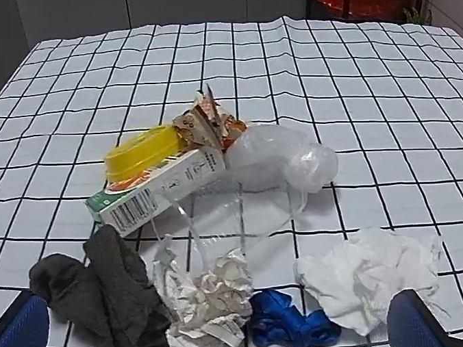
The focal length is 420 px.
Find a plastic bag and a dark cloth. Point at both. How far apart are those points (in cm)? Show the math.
Plastic bag: at (270, 155), depth ≈ 30.6 cm
Dark cloth: at (111, 297), depth ≈ 23.3 cm
Difference in the image plane ≈ 13.3 cm
Depth difference = 30.6 − 23.3 = 7.3 cm
Total distance = √(difference in the image plane² + depth difference²) = √(13.3² + 7.3²) = 15.2 cm
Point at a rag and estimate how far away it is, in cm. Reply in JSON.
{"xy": [278, 322], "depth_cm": 23.6}
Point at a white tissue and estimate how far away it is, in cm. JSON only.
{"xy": [354, 282], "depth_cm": 24.3}
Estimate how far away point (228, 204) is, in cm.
33.2
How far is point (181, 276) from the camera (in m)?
0.226
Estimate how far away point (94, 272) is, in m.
0.254
